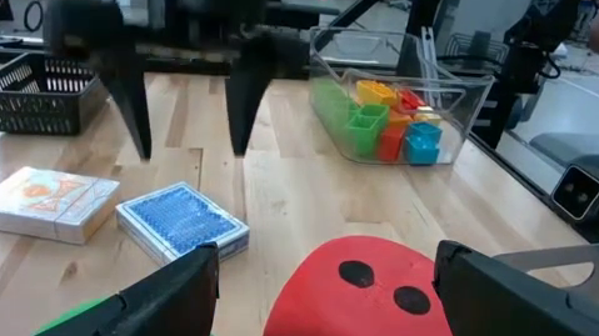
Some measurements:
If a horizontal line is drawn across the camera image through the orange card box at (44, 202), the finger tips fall below it.
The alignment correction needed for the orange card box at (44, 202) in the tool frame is 207 millimetres to the left and 64 millimetres down.
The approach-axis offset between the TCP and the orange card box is 196 millimetres.
